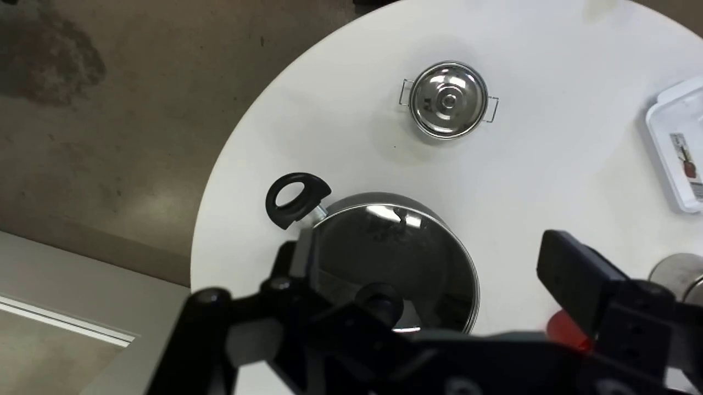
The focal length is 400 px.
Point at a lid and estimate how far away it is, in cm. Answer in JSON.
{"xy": [447, 103], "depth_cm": 52.4}
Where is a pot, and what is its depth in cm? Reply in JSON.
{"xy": [394, 264], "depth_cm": 51.3}
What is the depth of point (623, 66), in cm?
53.2
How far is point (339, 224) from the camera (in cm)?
50.4
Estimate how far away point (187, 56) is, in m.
1.366
